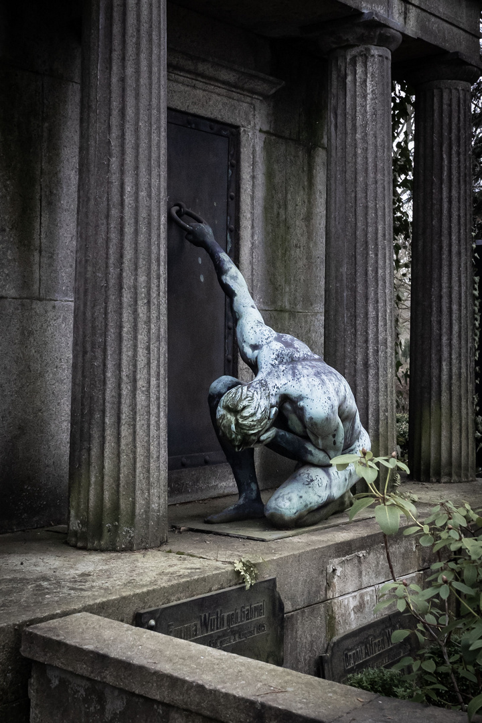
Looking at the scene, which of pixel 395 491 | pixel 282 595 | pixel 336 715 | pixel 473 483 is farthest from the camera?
pixel 473 483

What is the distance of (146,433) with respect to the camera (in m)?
4.68

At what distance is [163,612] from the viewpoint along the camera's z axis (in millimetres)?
3787

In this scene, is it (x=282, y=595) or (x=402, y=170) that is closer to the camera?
(x=282, y=595)

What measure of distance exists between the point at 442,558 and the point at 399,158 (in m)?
4.53

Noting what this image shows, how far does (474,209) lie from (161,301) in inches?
290

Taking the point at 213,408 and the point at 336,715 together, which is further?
the point at 213,408

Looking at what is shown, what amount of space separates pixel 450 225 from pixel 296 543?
12.9ft

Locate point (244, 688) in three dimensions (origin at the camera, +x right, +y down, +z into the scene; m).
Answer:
(0.01, 1.01, 2.58)

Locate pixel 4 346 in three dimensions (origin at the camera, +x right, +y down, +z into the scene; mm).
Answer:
(-1489, -95, 5254)

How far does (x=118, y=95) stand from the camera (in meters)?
4.64

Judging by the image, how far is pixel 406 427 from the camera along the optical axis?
10547 mm

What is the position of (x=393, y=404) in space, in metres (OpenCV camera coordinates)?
(1.19, 0.33, 6.55)

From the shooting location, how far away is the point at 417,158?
25.3 ft

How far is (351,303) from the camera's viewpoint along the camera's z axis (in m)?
6.45

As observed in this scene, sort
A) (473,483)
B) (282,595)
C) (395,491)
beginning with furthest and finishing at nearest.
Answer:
1. (473,483)
2. (395,491)
3. (282,595)

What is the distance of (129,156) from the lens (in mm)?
4641

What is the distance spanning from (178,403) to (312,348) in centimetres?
163

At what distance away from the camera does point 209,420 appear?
677 centimetres

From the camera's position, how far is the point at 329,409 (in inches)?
194

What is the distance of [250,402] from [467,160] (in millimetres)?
4203

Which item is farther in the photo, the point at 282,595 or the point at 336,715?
the point at 282,595

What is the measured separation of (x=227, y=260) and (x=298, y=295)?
1976 mm
